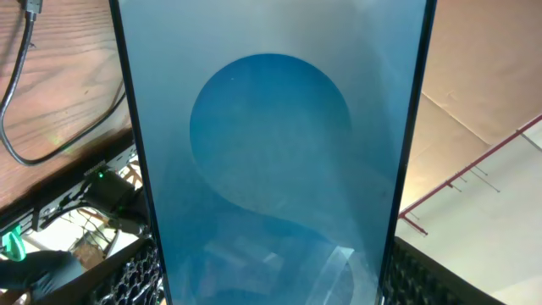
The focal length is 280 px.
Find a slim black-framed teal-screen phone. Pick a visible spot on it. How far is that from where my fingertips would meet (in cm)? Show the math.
Where the fingertips would meet: at (270, 250), depth ~ 9.5 cm
Slim black-framed teal-screen phone: at (273, 83), depth ~ 7.3 cm
Ahead = object depth - fingertip depth = 7.3 - 9.5 = -2.2 cm
Right of the fingertips ~ 0.1 cm
Down from the fingertips ~ -5.2 cm
Distance = sqrt(ahead**2 + right**2 + down**2) = sqrt((-2.2)**2 + 0.1**2 + (-5.2)**2) = 5.6 cm
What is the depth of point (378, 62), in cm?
7.0
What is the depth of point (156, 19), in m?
0.067
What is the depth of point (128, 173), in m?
0.557
